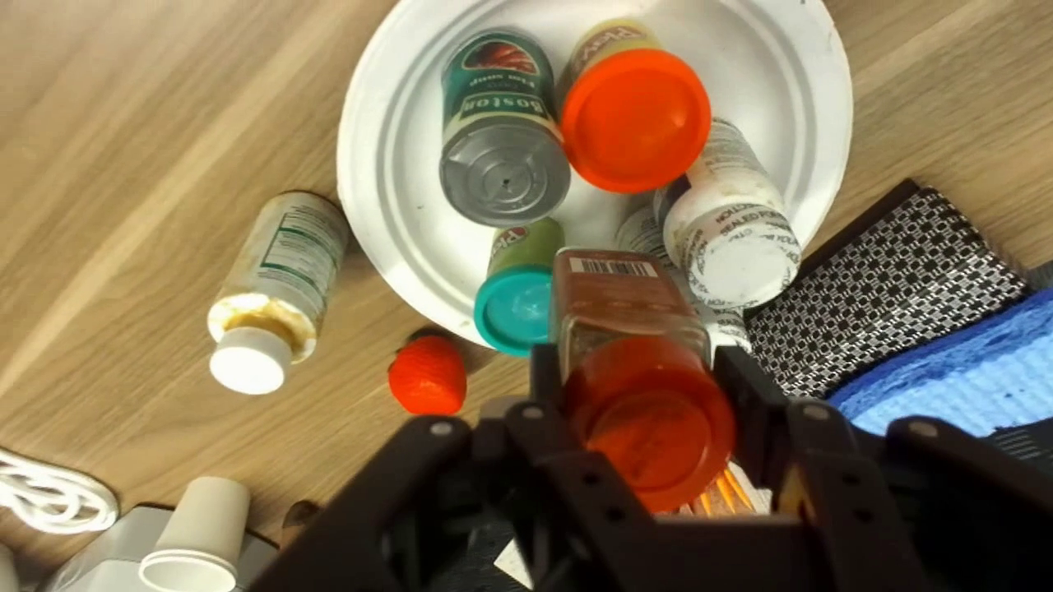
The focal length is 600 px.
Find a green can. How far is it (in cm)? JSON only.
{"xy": [503, 165], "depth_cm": 20.1}
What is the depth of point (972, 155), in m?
0.280
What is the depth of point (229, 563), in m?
0.417
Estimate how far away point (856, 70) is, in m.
0.251
